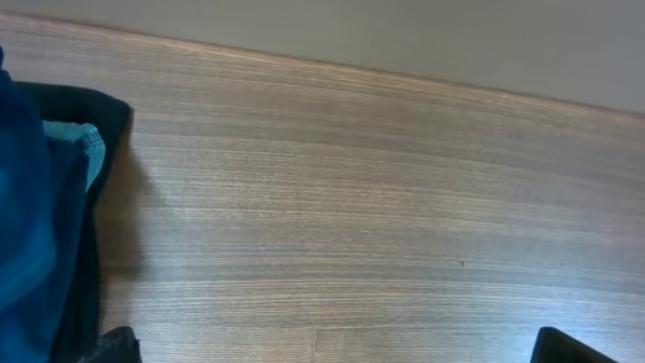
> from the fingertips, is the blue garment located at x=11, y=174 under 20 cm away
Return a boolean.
False
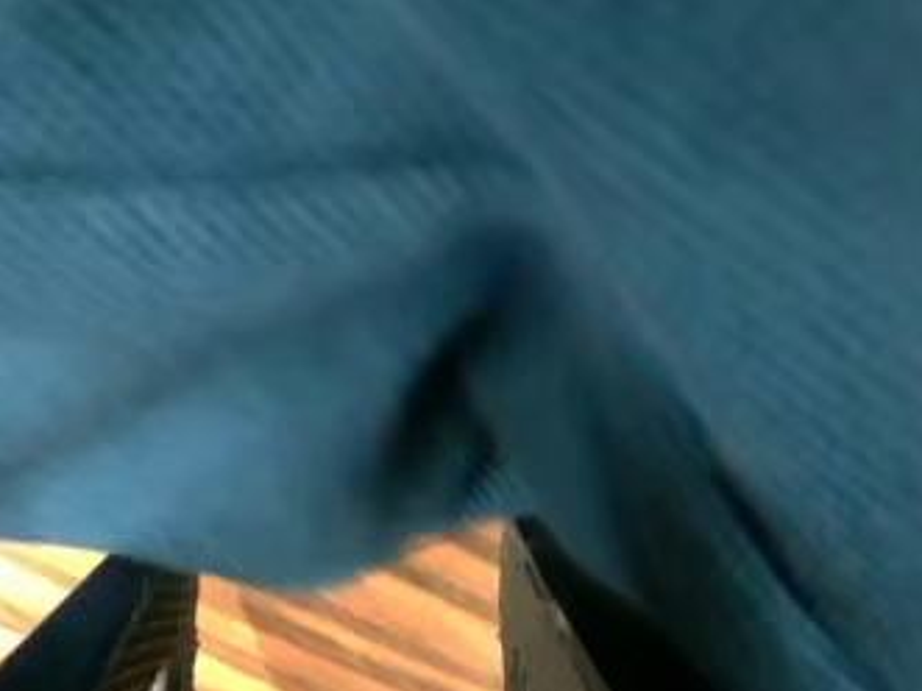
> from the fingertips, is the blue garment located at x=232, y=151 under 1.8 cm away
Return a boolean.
False
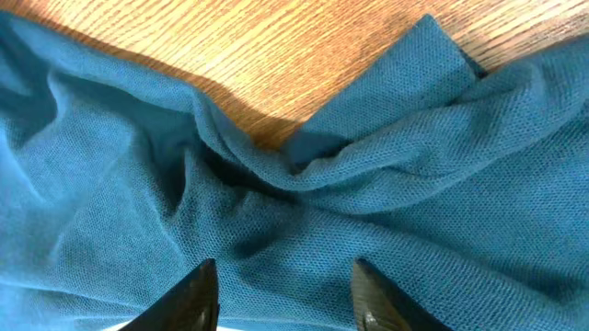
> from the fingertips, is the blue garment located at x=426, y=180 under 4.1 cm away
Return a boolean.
False
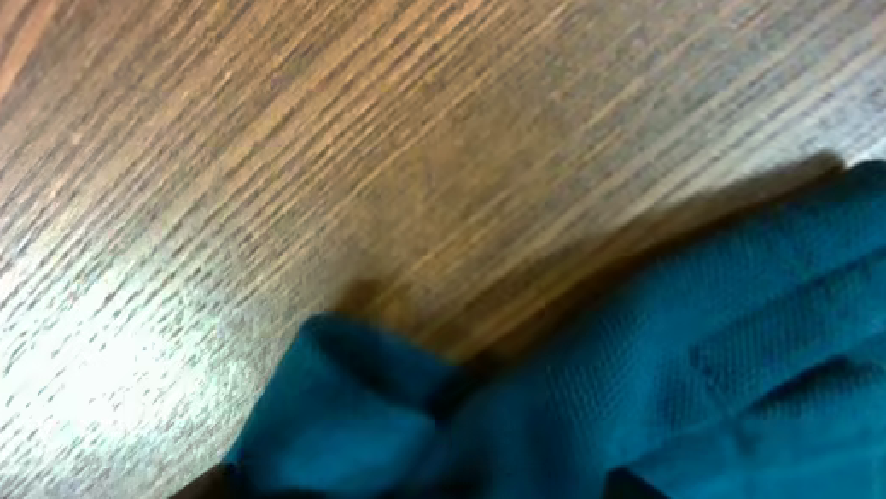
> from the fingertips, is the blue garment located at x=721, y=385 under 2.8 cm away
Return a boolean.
False
